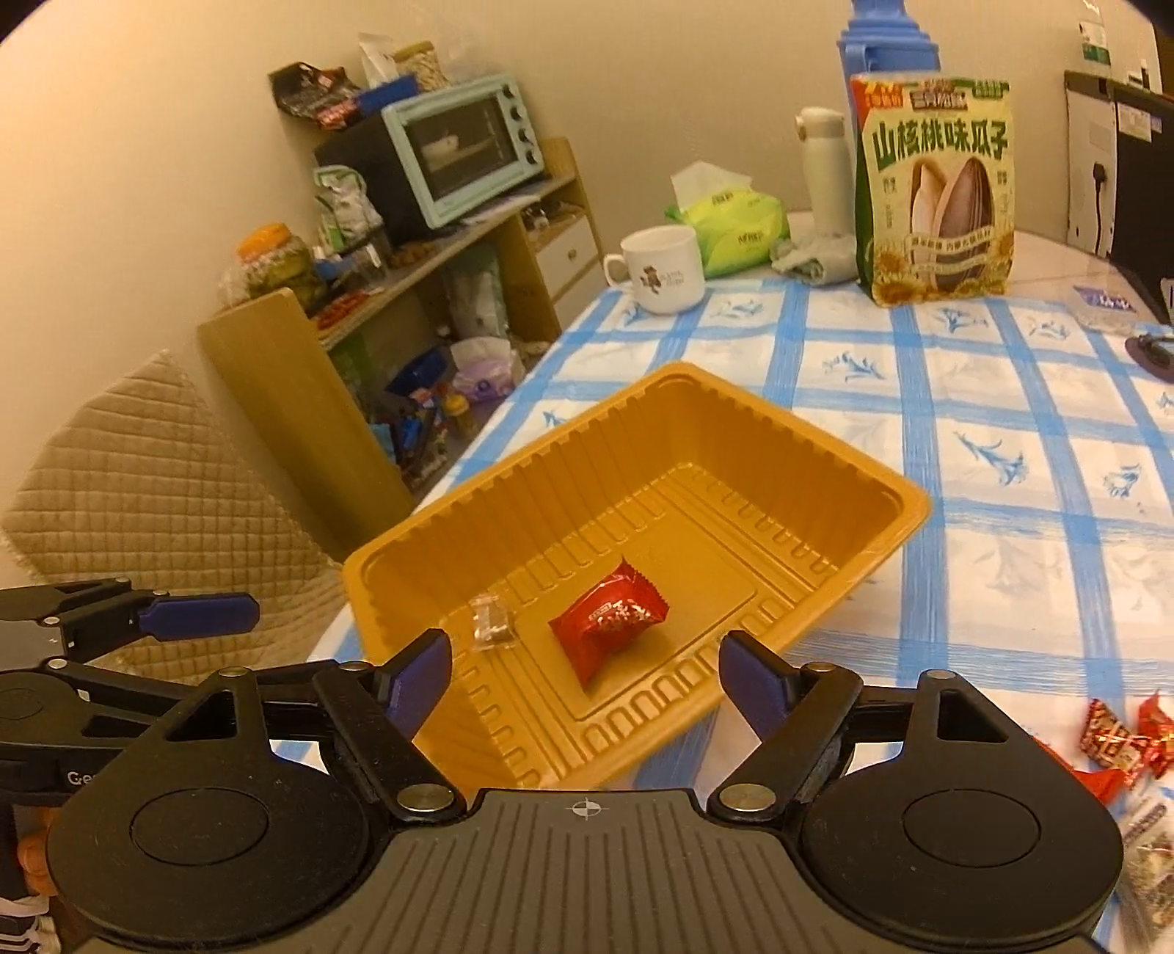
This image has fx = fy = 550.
**If you stood in front of the camera looking at it, would the sunflower seed bag at (x=935, y=144) be on your left?**
yes

**Suppose the sunflower seed bag at (x=935, y=144) gets bumped rightward in the photo. Does that move it toward the centre?**
no

